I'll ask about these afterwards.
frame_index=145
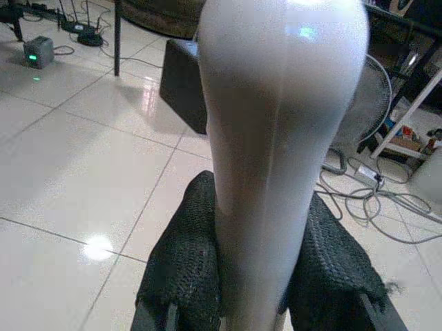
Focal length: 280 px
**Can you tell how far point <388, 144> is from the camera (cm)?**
148.0cm.

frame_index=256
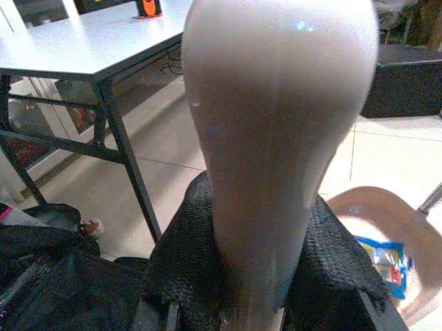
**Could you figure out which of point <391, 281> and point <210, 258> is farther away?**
Point <391, 281>.

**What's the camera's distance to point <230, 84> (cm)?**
5.8cm.

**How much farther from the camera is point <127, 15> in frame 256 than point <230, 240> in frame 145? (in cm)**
94.3cm.

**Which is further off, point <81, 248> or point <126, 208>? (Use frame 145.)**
Point <126, 208>.

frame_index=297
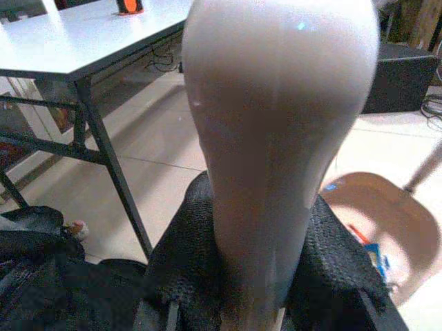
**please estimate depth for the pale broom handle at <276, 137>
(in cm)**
4.7cm.

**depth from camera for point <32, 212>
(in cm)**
94.5cm.

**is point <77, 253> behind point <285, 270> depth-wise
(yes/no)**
Yes.

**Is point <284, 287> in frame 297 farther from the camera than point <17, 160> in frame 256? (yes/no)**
No.

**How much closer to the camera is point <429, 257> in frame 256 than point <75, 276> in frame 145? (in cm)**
19.5cm.

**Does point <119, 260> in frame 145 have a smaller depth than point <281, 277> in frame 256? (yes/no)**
No.

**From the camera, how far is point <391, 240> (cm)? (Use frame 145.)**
106.7cm.

